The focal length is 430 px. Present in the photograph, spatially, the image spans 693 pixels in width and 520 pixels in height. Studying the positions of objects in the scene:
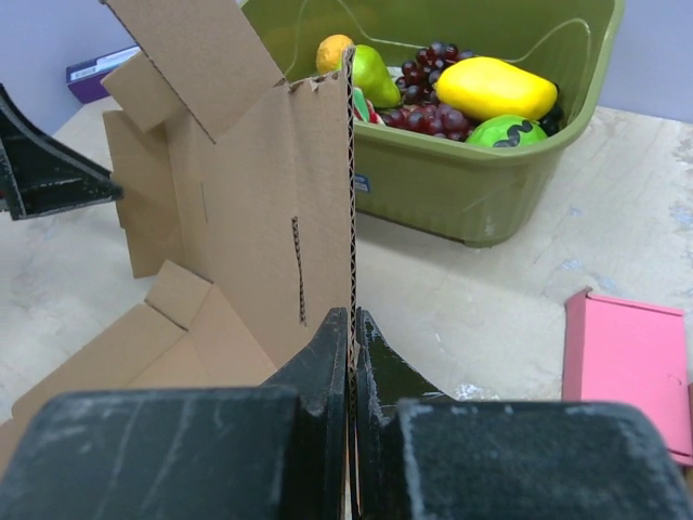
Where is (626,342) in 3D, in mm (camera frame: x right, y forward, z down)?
(236, 367, 66)

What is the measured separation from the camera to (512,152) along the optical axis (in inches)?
12.17

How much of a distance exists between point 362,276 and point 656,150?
380mm

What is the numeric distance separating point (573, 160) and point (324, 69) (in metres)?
0.338

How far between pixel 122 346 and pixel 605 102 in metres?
0.637

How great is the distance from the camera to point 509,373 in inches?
15.49

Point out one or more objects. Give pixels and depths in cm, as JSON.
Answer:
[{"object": "pink block", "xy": [628, 368], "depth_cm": 35.6}]

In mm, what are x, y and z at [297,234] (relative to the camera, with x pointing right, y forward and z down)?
(-26, 190, -14)

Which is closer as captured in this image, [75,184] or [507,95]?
[75,184]

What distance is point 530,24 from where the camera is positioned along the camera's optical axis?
0.477m

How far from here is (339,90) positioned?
5.14 inches

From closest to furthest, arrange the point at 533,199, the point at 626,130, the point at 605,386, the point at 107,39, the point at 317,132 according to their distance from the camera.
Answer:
the point at 317,132
the point at 605,386
the point at 533,199
the point at 626,130
the point at 107,39

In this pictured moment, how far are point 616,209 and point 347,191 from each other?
1.435ft

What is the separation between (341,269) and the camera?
15.3 centimetres

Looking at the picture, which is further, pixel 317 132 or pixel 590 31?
pixel 590 31

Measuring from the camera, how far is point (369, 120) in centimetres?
44.9

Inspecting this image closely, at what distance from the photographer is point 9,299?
520 millimetres

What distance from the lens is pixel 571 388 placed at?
0.365 metres
